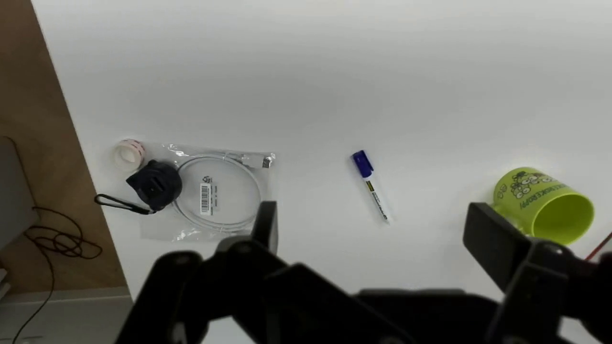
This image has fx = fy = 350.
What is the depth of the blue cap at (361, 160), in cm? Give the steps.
Actual size ≈ 4.0 cm
Opposite edges: (357, 152), (369, 175)
Size in pixels = √((369 - 357)² + (175 - 152)²) = 26 px
Depth = focal length · actual size / size in pixels = 350 · 4.0 / 26 = 53.8 cm
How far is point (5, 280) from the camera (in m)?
1.404
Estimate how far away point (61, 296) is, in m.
1.417
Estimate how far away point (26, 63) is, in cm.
110.6
